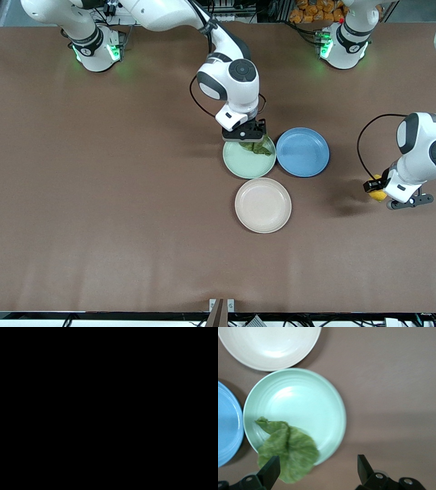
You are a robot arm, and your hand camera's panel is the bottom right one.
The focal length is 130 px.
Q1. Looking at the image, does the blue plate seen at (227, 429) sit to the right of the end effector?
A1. No.

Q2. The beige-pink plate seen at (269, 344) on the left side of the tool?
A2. Yes.

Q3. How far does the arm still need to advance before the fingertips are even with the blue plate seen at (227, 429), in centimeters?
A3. 11.8 cm.

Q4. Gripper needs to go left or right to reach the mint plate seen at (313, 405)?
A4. Left.

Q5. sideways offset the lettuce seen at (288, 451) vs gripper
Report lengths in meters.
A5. Left by 0.070 m.

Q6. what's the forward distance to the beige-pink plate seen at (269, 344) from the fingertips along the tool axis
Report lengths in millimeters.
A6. 126 mm.

